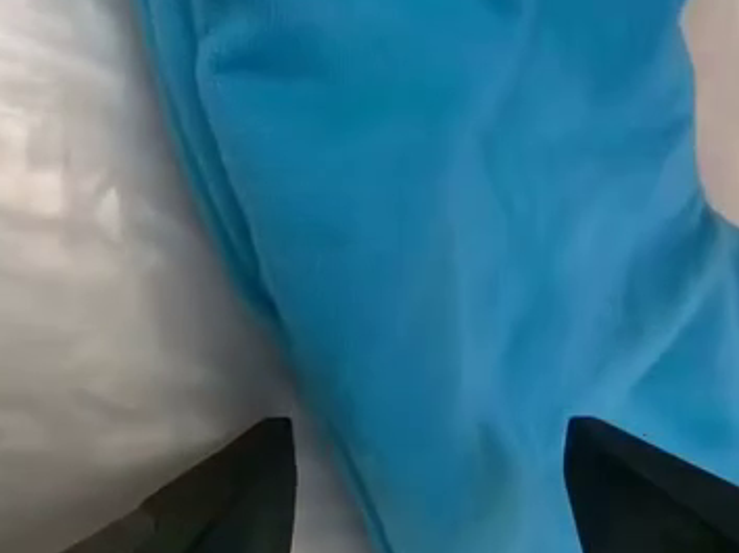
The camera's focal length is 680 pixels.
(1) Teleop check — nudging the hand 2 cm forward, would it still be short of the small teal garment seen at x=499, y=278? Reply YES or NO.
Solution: YES
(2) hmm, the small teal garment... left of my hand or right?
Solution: right
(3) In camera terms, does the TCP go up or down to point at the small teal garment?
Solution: up
